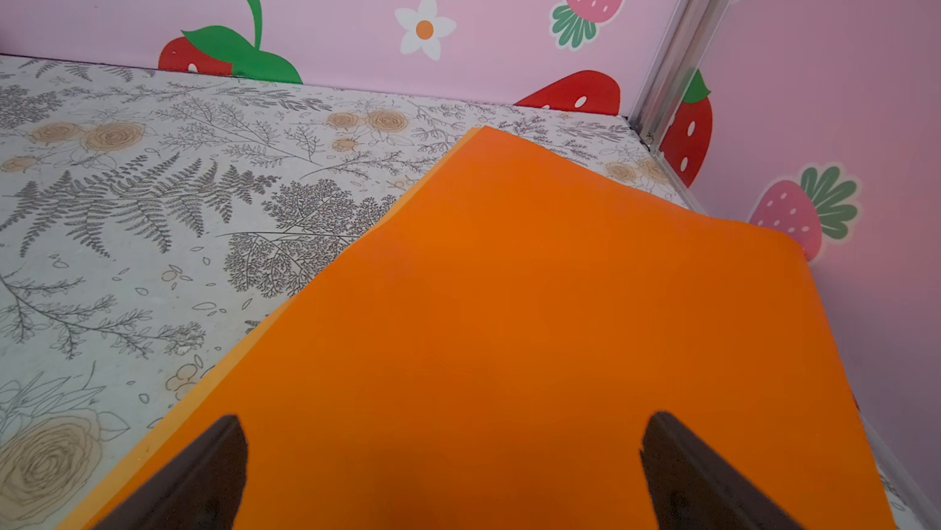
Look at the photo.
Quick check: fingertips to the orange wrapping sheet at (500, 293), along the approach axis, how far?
About 119 mm, forward only.
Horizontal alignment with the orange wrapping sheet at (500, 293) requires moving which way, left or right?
Confirmed: right.
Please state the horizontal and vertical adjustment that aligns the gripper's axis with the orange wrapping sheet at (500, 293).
Move the gripper 32 mm to the right and 54 mm down.
